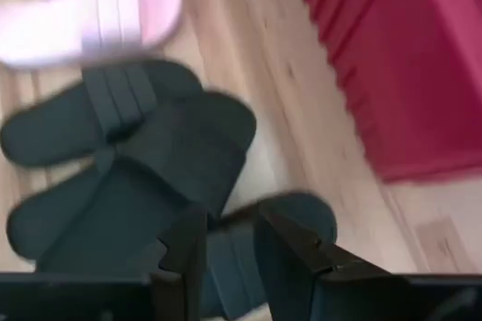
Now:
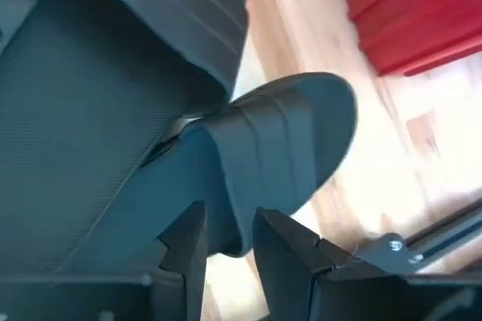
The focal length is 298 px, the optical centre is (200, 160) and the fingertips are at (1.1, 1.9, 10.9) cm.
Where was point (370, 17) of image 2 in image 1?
[370, 137]
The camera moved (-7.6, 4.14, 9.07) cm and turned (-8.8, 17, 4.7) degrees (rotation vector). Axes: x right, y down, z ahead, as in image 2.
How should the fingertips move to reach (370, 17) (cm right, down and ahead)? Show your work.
Match in image 1: (370, 137)
Lens distortion: small
Without the rotation = (370, 137) rotated by (8.8, -17, -4.7) degrees = (266, 86)
Parallax in x = 266 − 370 = -104 px
Pixels from centre = 266 − 200 = 66 px
Depth = (focal length × move right − pixels from centre × move ahead) / parallax = (298 × (-7.6) − 66 × 9.07) / (-104) = (-2264.8 − 598.62) / (-104) = -2863.42 / (-104) = 27.5 cm
Right of the camera ≈ 15.8 cm
Down from the camera ≈ -13.4 cm
Offset = (right, down, depth) − fingertips = (15.8, -13.4, 27.5) − (1.1, 1.9, 10.9) = (14.7, -15.3, 16.6) cm
Would closing now pinch that exact spot? no
